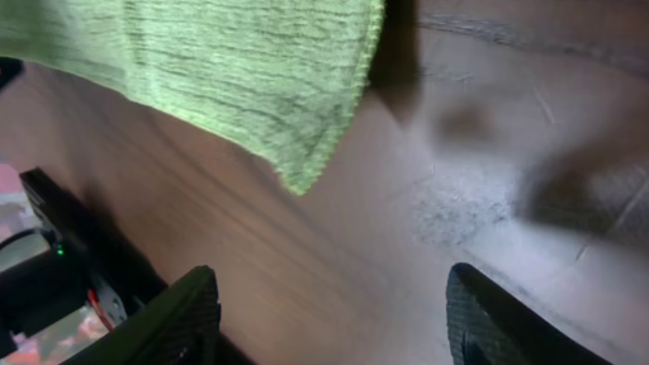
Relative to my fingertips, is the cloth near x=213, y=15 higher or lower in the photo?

In the photo, the cloth near x=213, y=15 appears higher than the fingertips.

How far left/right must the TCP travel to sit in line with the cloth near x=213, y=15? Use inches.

Something like 1.7 in left.

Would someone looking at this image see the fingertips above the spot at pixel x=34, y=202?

No.

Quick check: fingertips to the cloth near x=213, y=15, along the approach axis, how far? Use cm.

Approx. 9.2 cm.

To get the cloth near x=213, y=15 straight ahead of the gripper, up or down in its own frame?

Shift up.

